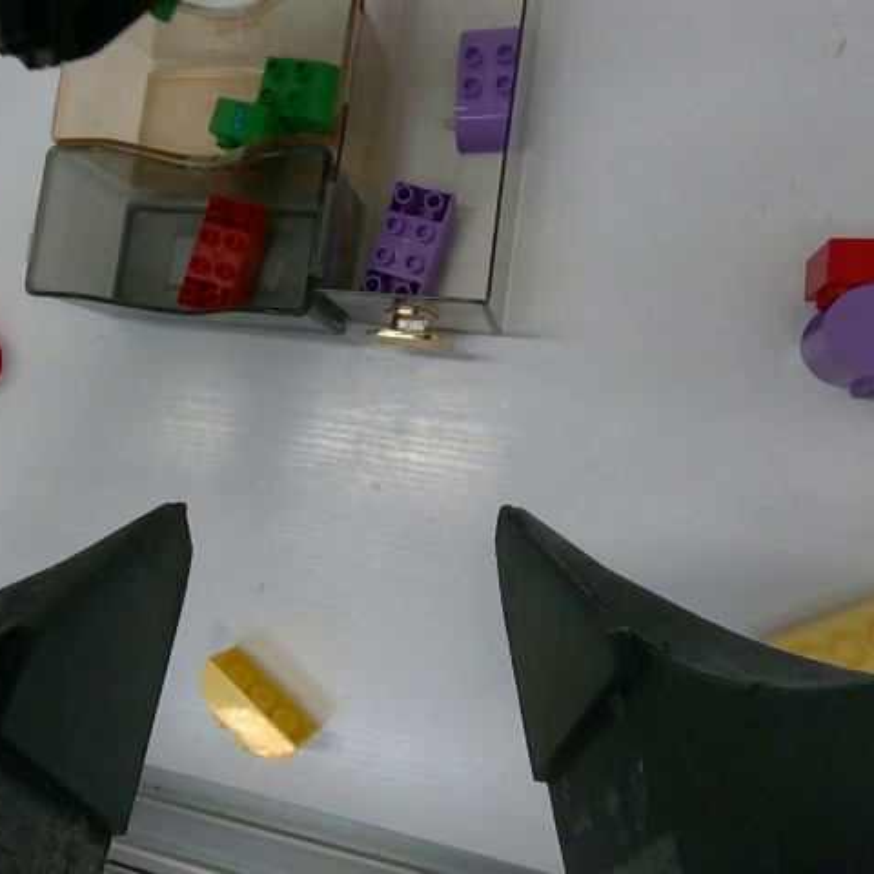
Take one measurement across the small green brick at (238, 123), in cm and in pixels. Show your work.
True size ≈ 3.9 cm
Opposite edges: (210, 123), (283, 123)
Size in pixels = 283 - 210 = 73 px
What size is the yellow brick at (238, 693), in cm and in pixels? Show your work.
True size ≈ 6.2 cm
Opposite edges: (207, 662), (296, 751)
Size in pixels = √((296 - 207)² + (751 - 662)²) = 126 px
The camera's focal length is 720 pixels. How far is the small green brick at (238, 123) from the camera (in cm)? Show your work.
Distance from the camera = focal length · true size / size in pixels = 720 · 3.9 / 73 = 38.5 cm
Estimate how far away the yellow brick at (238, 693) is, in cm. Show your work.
Distance from the camera = focal length · true size / size in pixels = 720 · 6.2 / 126 = 35.4 cm
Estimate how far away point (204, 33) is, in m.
0.386
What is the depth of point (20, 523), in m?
0.433
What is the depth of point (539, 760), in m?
0.111
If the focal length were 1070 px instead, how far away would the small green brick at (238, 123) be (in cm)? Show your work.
Distance from the camera = focal length · true size / size in pixels = 1070 · 3.9 / 73 = 57.2 cm
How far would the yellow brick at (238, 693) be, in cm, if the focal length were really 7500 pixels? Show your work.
Distance from the camera = focal length · true size / size in pixels = 7500 · 6.2 / 126 = 369.0 cm
